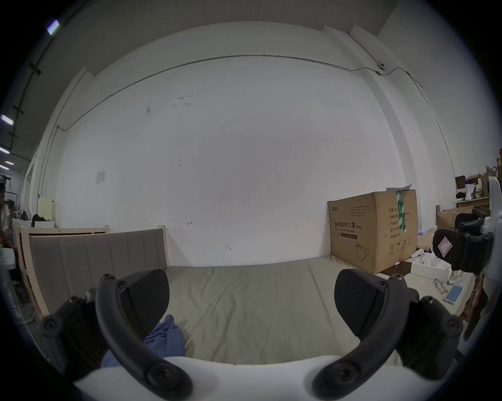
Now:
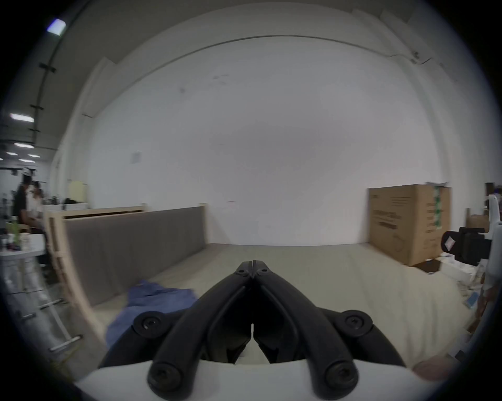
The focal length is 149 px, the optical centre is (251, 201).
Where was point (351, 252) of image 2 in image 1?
[313, 266]
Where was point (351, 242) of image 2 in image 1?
[312, 256]
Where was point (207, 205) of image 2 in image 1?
[166, 227]
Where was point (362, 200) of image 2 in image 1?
[323, 214]
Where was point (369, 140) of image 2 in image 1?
[326, 155]
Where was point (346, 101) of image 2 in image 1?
[303, 118]
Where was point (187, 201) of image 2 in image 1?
[147, 223]
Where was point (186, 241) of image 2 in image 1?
[144, 263]
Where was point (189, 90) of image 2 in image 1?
[154, 110]
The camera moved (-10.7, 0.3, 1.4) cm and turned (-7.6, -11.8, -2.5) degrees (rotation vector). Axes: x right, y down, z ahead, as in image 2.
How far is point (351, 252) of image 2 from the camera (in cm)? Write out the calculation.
Same point in image 1: (313, 266)
Lens distortion: too large to triangulate
Depth ≈ 90.5 cm
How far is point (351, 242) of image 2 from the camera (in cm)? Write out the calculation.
Same point in image 1: (312, 256)
Lens distortion: too large to triangulate
Depth ≈ 112.2 cm
